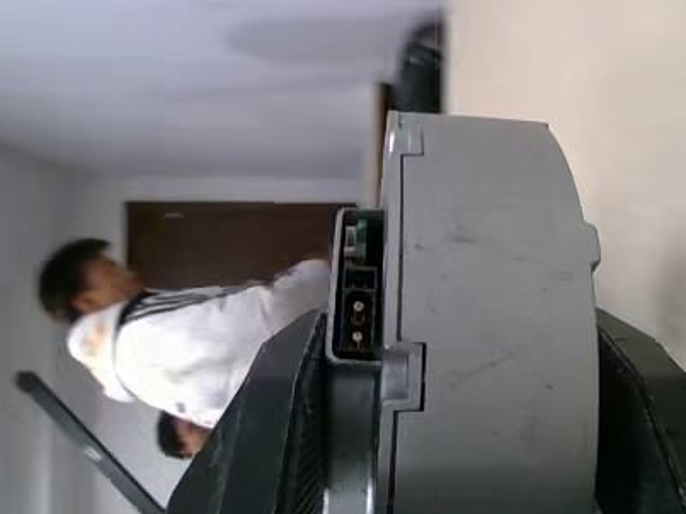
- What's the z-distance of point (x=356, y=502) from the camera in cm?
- 8.8 centimeters
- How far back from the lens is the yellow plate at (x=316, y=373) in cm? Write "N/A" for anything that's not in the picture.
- N/A
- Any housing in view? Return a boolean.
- True
